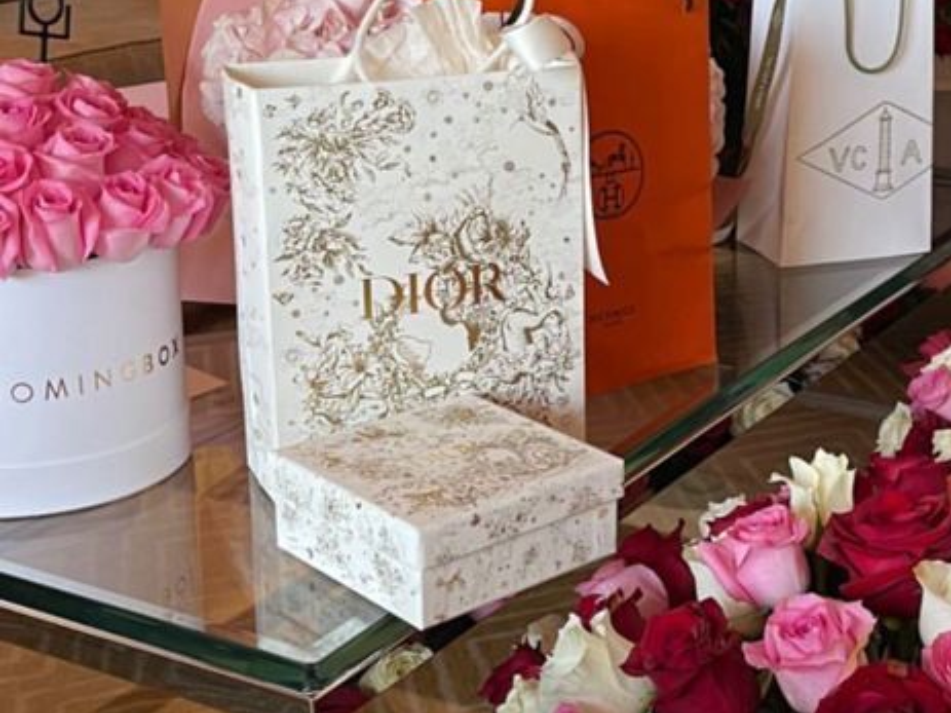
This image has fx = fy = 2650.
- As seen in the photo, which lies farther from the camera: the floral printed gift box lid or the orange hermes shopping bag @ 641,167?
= orange hermes shopping bag
